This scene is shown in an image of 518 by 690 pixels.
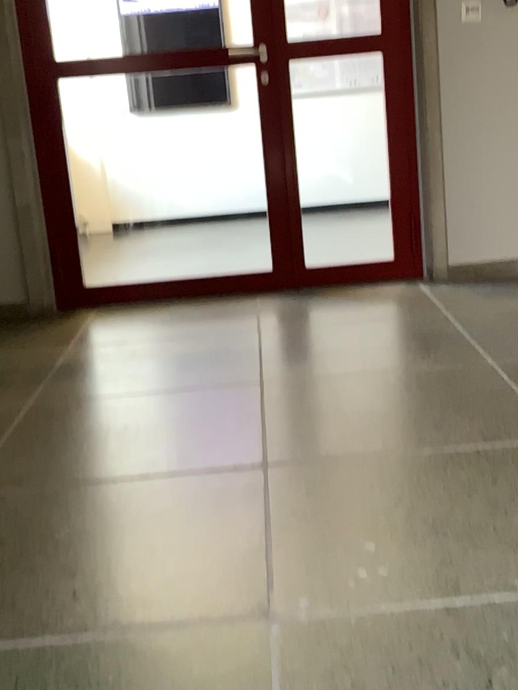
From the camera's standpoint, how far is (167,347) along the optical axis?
11.5ft

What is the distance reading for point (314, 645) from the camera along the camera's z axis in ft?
5.18

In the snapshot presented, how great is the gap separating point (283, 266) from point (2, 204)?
1271 mm

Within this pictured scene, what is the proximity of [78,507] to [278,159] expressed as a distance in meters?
2.34

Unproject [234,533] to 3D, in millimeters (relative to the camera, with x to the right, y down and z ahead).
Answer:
(-49, 384, 1983)

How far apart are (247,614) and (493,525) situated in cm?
54

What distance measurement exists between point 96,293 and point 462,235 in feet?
5.42

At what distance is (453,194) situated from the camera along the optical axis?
13.7 feet

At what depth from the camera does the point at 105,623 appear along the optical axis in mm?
1715

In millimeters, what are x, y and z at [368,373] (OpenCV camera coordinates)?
(338, 87, 2956)

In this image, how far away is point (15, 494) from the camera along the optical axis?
228cm

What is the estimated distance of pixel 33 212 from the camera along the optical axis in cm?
417

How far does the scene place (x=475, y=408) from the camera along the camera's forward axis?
258cm

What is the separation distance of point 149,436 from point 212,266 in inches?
75.1

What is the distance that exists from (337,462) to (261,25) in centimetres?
243

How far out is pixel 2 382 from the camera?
10.6 ft

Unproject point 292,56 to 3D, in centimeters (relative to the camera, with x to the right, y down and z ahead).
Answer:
(14, -124, 404)

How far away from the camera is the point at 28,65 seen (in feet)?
13.4
